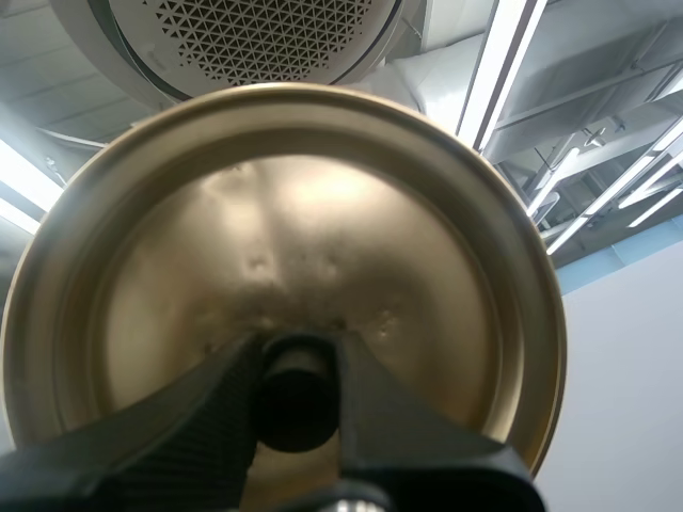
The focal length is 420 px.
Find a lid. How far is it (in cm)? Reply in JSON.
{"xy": [264, 207], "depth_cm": 13.4}
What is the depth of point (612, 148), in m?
2.998
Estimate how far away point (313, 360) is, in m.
0.116
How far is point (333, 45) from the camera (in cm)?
110.3
